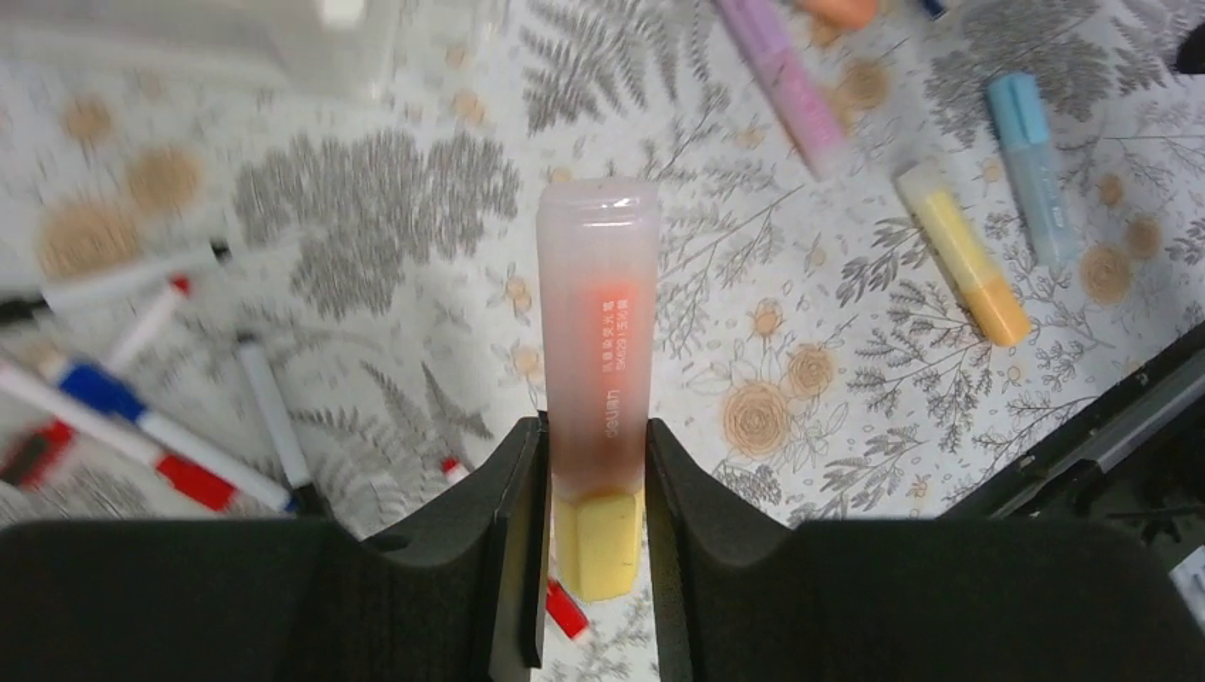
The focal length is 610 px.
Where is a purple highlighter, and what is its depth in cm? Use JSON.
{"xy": [772, 64], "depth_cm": 32.9}
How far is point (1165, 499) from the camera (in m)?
0.38
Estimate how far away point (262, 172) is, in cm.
28.3
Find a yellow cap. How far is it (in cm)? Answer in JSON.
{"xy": [1002, 318], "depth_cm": 35.0}
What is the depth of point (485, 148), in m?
0.31
